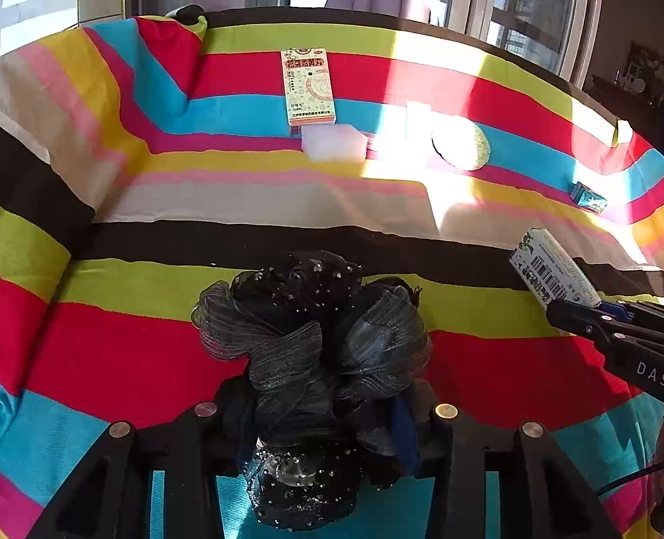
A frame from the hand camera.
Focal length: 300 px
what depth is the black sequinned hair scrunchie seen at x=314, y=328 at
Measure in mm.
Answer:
92 mm.
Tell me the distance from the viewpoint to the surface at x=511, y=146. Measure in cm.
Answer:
34.2 cm.
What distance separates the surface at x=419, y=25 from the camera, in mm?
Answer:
278 mm.
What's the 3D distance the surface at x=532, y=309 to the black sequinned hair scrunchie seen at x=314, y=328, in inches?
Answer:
6.9 in.
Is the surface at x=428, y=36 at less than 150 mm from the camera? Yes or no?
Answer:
No.
